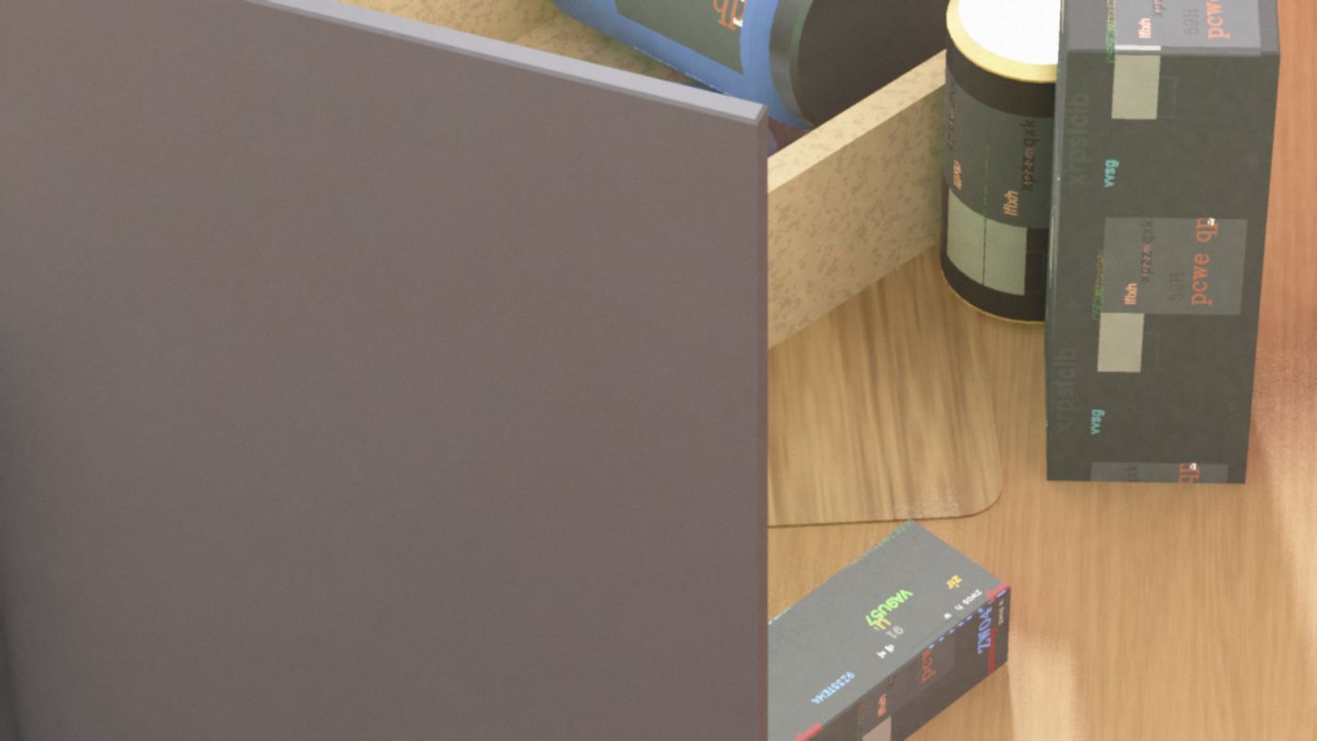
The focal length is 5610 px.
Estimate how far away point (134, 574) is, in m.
1.62
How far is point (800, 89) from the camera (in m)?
1.99
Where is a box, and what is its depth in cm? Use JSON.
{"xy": [1157, 237], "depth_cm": 186.6}
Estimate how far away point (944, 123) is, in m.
1.98
